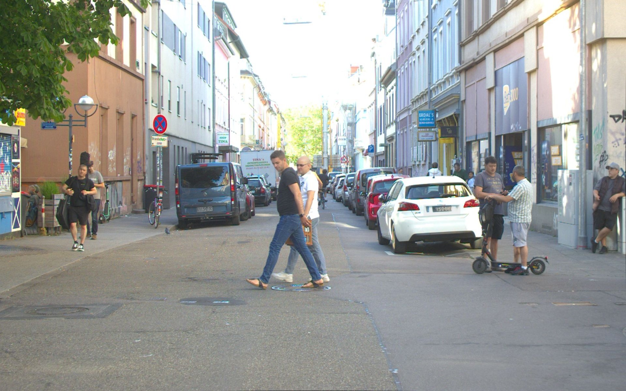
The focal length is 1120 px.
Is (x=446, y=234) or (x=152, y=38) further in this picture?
(x=152, y=38)

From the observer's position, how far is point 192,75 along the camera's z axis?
5559cm

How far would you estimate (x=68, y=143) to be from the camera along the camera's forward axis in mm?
32340

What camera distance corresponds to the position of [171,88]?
155 ft

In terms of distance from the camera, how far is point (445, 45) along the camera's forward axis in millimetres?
48239

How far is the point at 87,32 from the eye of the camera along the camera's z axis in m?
20.6

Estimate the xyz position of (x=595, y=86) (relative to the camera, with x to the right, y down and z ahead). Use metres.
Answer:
(5.30, -1.95, 20.81)

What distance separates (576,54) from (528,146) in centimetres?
779

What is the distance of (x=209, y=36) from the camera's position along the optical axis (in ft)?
213

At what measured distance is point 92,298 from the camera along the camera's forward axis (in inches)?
540

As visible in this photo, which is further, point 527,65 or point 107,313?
point 527,65

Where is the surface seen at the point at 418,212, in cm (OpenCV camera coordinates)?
(205, 39, 2137)

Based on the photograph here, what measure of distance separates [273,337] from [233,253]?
10.9 metres

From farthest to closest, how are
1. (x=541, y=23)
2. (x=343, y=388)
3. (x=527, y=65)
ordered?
1. (x=527, y=65)
2. (x=541, y=23)
3. (x=343, y=388)

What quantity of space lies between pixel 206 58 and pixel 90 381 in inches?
2193

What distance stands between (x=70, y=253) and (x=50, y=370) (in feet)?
38.7

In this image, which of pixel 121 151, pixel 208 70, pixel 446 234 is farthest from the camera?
pixel 208 70

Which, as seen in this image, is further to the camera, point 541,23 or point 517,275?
point 541,23

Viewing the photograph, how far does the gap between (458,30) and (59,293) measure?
1234 inches

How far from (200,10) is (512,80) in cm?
3191

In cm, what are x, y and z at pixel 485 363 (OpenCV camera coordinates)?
(141, 138, 903)

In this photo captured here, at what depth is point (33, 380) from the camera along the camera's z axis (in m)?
8.30

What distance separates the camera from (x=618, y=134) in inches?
810
